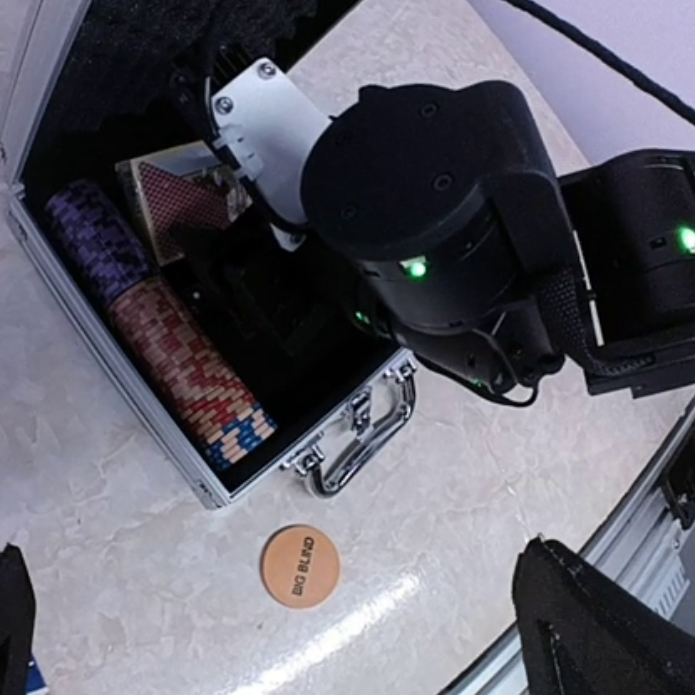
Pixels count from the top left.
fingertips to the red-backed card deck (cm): 26.1
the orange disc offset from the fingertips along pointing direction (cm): 15.0
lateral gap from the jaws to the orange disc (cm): 2.0 right
